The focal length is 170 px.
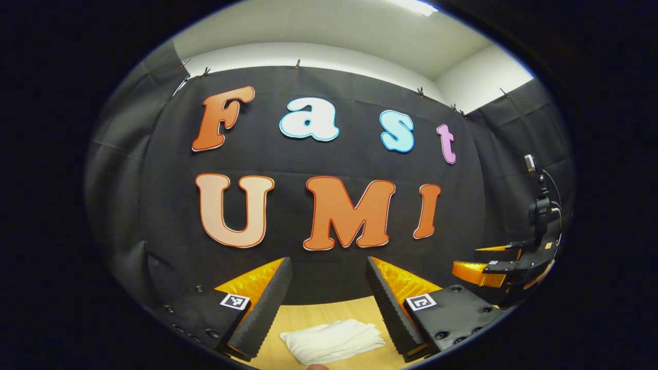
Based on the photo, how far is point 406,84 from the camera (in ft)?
2.739

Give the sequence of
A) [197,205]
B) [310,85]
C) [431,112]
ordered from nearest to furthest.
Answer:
[197,205], [310,85], [431,112]

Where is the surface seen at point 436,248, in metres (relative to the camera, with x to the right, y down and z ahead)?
(0.616, 0.382, 0.735)

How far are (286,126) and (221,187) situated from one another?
359mm

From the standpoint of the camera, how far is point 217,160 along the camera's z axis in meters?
0.518

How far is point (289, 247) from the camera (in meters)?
0.574

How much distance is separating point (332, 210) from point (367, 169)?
23.1 centimetres

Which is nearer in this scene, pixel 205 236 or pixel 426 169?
pixel 205 236

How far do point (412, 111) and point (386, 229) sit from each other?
72.0 centimetres

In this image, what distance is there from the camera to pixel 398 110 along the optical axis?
70.2 centimetres

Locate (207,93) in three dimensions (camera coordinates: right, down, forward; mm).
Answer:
(-581, -529, 497)

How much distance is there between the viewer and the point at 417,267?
2.334 ft

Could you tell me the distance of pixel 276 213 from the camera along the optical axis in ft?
1.853

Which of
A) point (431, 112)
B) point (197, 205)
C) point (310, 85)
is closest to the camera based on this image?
point (197, 205)

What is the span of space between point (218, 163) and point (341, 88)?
25.74 inches

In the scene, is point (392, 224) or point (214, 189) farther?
point (392, 224)

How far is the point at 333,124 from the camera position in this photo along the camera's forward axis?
2.035ft

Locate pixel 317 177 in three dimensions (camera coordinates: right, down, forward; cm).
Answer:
(-3.7, -5.1, 59.4)

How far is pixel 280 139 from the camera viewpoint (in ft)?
1.892

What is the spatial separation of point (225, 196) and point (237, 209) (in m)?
0.072

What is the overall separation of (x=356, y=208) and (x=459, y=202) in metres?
0.728

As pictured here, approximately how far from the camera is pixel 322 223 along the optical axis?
592mm

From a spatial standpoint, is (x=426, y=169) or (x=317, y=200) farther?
(x=426, y=169)
